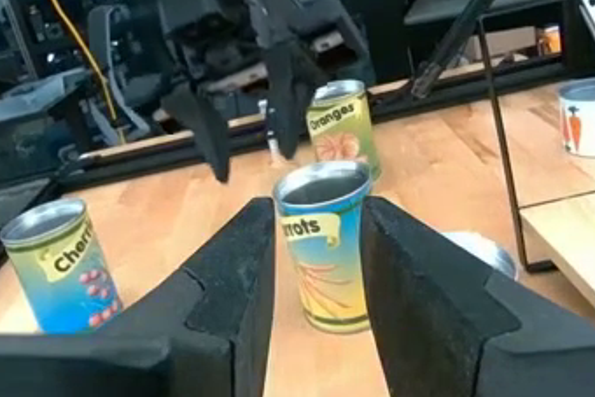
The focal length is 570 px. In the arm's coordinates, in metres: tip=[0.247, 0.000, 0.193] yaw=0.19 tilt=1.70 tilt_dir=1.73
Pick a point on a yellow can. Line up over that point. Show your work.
Yellow can: pixel (324, 243)
Where the gripper would land: below the picture
Gap right in the picture ≈ 0.003 m
Gap up in the picture ≈ 0.220 m
Picture right, in the arm's axes = (cos(yaw), sin(yaw)) = (cos(0.19), sin(0.19)) = (0.982, 0.189)
Picture up, in the arm's axes = (-sin(yaw), cos(yaw)) = (-0.189, 0.982)
Move = gap right * picture right + gap up * picture up = 0.003 * (0.982, 0.189) + 0.220 * (-0.189, 0.982) = (-0.039, 0.217) m
Goal = tip + move = (0.247, 0.000) + (-0.039, 0.217) = (0.208, 0.217) m
Length of the move = sqrt((-0.039)^2 + 0.217^2) = 0.220 m
Lined up to begin with (within 0.02 m)? 0.220 >= 0.02, so no
